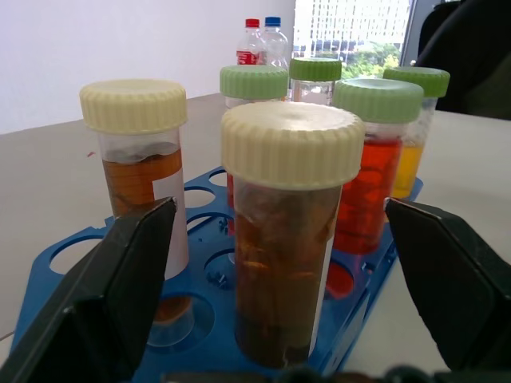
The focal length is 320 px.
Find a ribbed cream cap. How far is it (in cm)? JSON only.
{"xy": [279, 145], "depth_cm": 7.4}
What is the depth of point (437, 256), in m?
0.07
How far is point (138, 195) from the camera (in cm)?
12.1
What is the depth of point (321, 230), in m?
0.09
